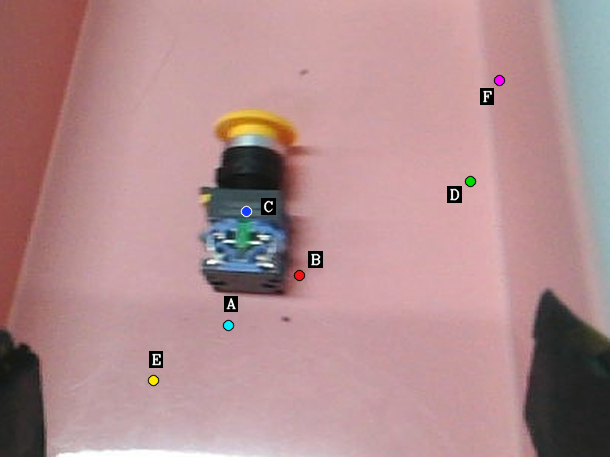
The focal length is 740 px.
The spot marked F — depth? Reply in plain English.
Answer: The spot marked F lies at roughly 13.5 inches from the camera.
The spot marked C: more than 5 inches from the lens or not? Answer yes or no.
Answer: yes
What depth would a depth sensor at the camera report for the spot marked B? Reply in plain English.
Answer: Measured from the camera, the spot marked B is 13.4 inches away.
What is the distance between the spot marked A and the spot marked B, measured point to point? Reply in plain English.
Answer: The vector from the spot marked A to the spot marked B has a length of 1.5 inches.
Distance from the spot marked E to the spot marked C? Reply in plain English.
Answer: Taking depth into account, the spot marked C and the spot marked E are 3.3 inches apart.
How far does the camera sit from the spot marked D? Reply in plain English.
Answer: Measured from the camera, the spot marked D is 14.0 inches away.
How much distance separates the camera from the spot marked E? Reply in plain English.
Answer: The camera's distance to the spot marked E comes out to 12.6 inches.
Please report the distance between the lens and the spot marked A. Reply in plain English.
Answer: From the lens, the spot marked A is about 13.0 inches away.
